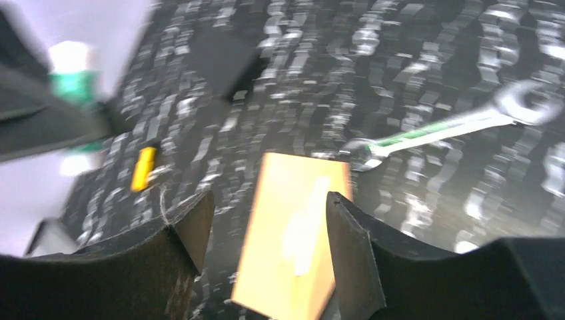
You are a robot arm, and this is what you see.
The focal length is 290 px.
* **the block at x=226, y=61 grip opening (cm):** 9.9
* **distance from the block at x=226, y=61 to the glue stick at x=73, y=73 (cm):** 36.7
